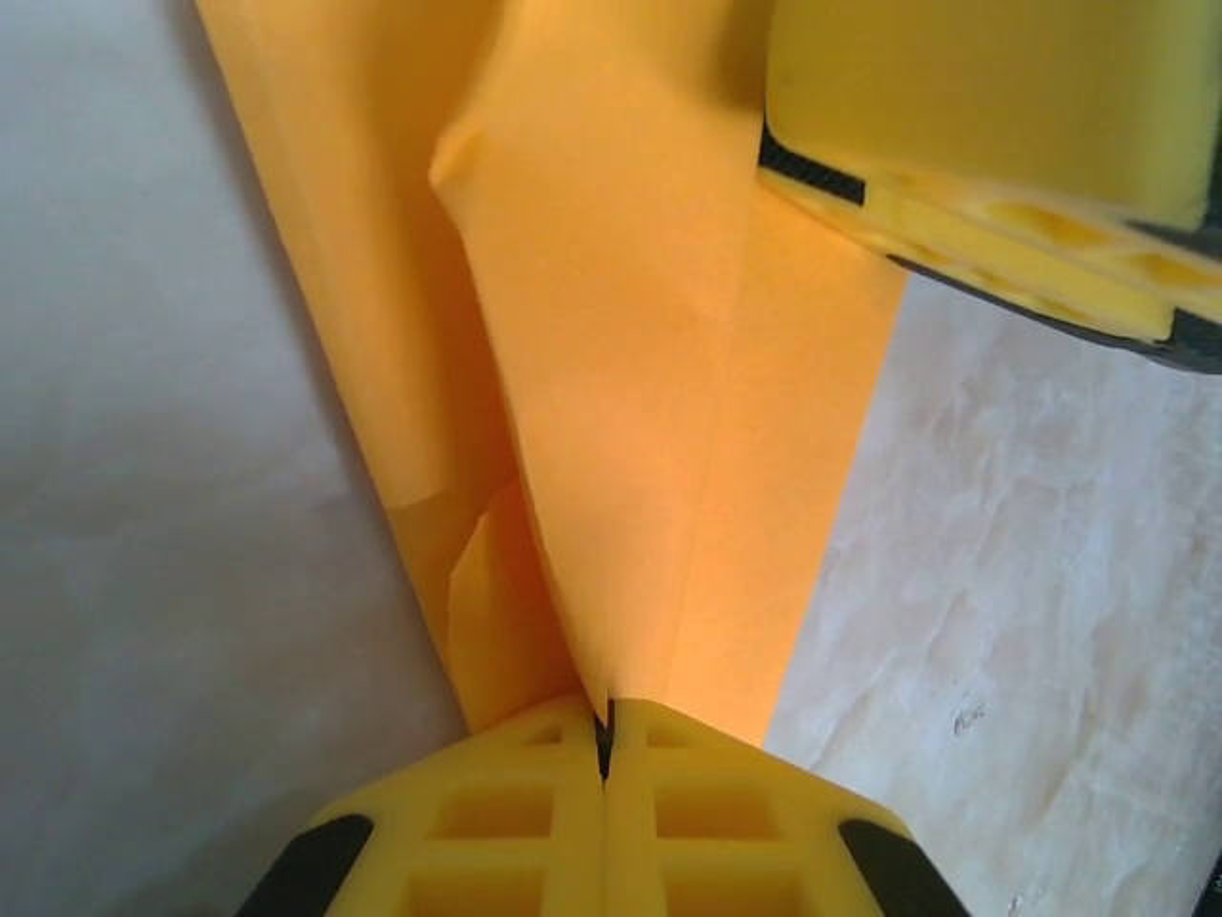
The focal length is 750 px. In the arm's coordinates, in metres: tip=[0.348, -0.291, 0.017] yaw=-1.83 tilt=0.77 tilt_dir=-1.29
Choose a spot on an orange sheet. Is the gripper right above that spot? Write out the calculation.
Orange sheet: at (608, 438)
Where the gripper would land: (587, 729)
Offset right in the picture ≈ -0.002 m
Offset up in the picture ≈ 0.038 m
Picture right, in the arm's axes = (cos(yaw), sin(yaw)) = (cos(-1.83), sin(-1.83)) = (-0.256, -0.967)
Picture up, in the arm's axes = (-sin(yaw), cos(yaw)) = (0.967, -0.256)
Move = offset right · picture right + offset up · picture up = -0.002 · (-0.256, -0.967) + 0.038 · (0.967, -0.256) = (0.037, -0.008) m
Goal = tip + move = (0.348, -0.291) + (0.037, -0.008) = (0.385, -0.299) m
Distance to move = √(0.037² + (-0.008)²) = 0.038 m
Lined up (within 0.02 m)? 0.038 ≥ 0.02, so no
